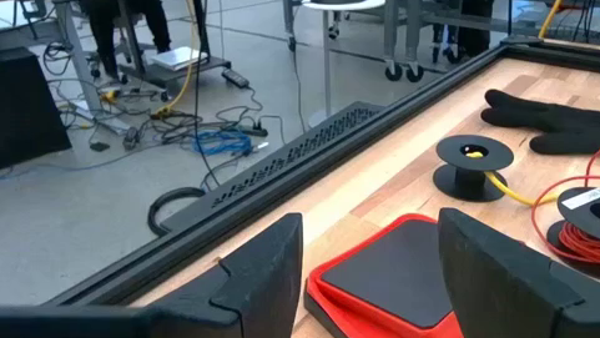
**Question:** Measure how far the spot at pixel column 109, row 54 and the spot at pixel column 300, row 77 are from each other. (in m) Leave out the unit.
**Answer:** 1.359

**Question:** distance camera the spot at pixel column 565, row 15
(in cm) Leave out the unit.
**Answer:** 197.8

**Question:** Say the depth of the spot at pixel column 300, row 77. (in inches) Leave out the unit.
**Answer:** 113.7

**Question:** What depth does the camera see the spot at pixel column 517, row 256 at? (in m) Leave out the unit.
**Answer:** 0.073

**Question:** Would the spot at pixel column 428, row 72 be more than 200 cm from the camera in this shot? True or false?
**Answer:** true

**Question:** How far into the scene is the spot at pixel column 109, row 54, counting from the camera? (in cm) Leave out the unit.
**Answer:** 294.4

